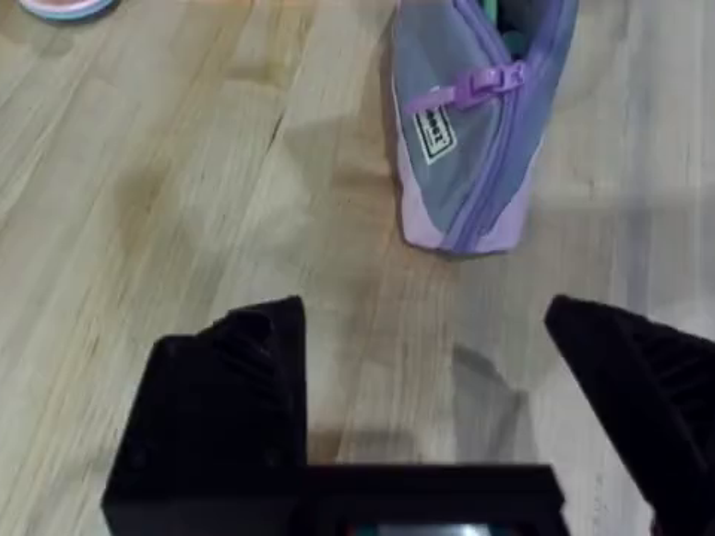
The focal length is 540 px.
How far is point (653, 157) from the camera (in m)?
0.368
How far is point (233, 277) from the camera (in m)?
0.324
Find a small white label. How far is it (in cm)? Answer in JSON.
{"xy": [432, 124], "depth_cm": 30.5}
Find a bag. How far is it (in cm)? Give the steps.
Pixel: (475, 90)
Edges: (398, 127), (544, 127)
Apparent span = 544 - 398 = 146 px
Physical span ≈ 8.0 cm
Depth = focal length * physical span / apparent span = 540 * 8.0 / 146 = 29.6 cm
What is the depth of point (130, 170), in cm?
34.7
